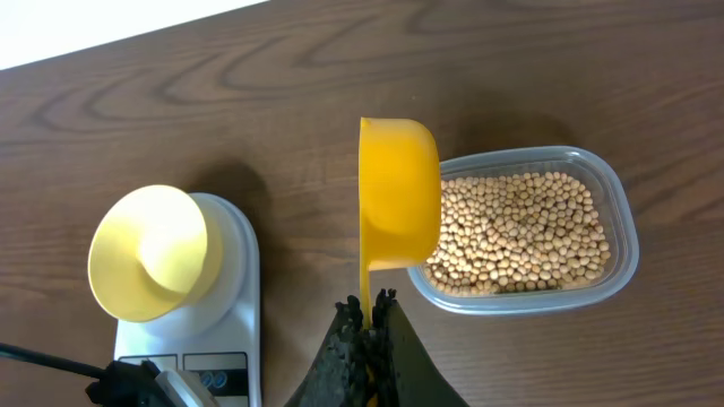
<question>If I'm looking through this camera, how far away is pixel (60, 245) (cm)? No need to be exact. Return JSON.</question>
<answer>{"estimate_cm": 44}</answer>
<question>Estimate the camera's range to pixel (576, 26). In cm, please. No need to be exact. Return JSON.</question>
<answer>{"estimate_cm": 38}</answer>
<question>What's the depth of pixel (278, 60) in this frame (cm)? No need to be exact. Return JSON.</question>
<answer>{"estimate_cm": 45}</answer>
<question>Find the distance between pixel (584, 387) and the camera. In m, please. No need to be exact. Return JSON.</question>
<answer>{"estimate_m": 0.29}</answer>
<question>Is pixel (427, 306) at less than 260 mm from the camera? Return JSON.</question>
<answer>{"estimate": false}</answer>
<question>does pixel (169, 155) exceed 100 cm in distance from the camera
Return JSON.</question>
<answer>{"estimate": false}</answer>
